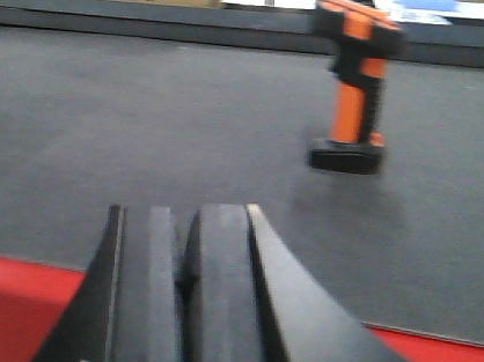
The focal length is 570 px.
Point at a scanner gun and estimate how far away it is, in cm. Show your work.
Location: (354, 89)
Edges: (337, 172), (361, 3)
Size in the image = sqrt((361 - 337)^2 + (172 - 3)^2) = 171 px
Real size: about 17.7 cm
Distance = focal length * real size / size in the image = 570 * 17.7 / 171 = 59.0 cm
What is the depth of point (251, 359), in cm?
8.1
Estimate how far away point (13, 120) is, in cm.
72.4
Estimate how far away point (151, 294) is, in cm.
8.9
